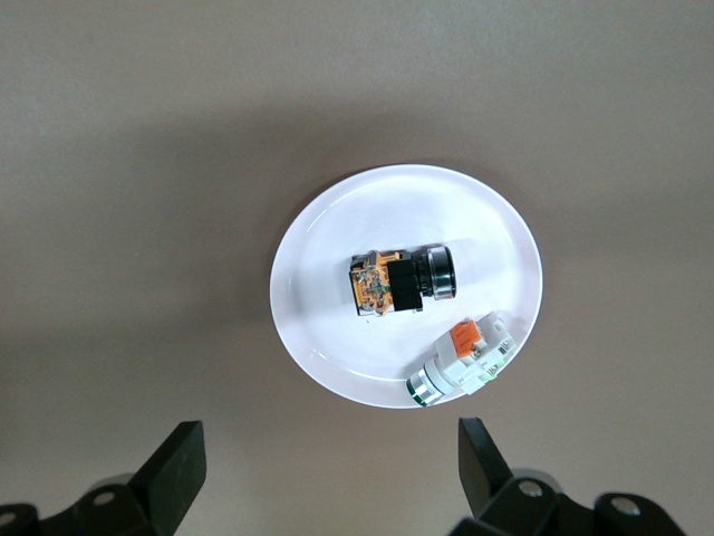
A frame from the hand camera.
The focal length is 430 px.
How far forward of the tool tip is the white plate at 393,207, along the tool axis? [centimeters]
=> Around 13.0 centimeters to go.
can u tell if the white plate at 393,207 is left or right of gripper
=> From what I can see, right.
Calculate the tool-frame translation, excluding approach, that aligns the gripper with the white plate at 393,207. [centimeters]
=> It's 3.4 centimeters to the right and 8.6 centimeters up.
